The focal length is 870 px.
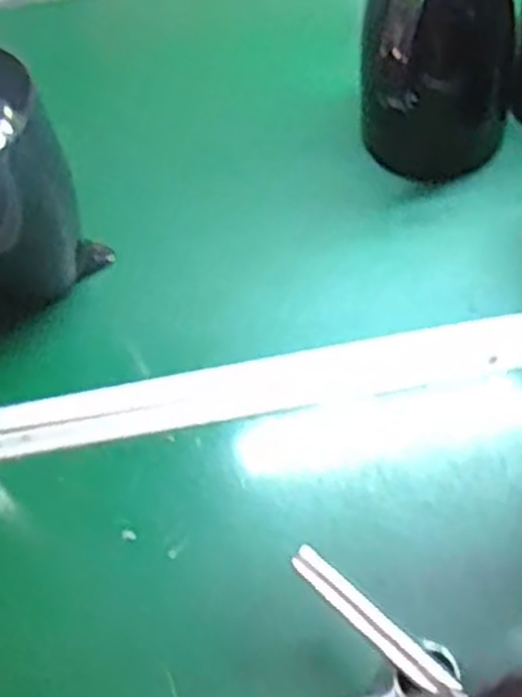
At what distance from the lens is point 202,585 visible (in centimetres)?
59.7

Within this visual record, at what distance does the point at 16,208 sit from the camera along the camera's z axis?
0.669m

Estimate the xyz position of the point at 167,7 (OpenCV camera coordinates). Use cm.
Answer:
(-10.7, -39.2, 100.9)

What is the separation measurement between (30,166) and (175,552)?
28.8 centimetres

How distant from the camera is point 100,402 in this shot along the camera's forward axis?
0.697 metres

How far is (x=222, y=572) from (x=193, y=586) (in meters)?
0.022

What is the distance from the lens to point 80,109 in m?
1.065

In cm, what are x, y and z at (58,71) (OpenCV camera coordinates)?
(-23.2, -31.8, 101.9)

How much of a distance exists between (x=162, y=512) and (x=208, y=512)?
0.033m

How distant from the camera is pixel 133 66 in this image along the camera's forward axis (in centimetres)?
104.9

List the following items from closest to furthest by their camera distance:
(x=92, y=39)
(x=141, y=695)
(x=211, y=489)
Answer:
(x=141, y=695)
(x=211, y=489)
(x=92, y=39)

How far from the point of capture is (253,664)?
0.564m

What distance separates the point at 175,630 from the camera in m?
0.584

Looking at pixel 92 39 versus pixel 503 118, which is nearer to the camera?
pixel 503 118

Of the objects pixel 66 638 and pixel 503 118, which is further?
pixel 503 118

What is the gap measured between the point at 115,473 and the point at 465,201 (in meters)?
0.391

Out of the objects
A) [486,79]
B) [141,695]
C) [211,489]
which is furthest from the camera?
[486,79]

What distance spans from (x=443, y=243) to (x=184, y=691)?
477 mm

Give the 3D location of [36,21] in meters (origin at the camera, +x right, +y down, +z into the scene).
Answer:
(-0.243, -0.356, 0.965)

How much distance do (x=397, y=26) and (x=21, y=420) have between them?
402mm

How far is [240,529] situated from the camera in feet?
2.012

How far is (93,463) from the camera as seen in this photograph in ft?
2.137

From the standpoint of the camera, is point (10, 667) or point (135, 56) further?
point (135, 56)
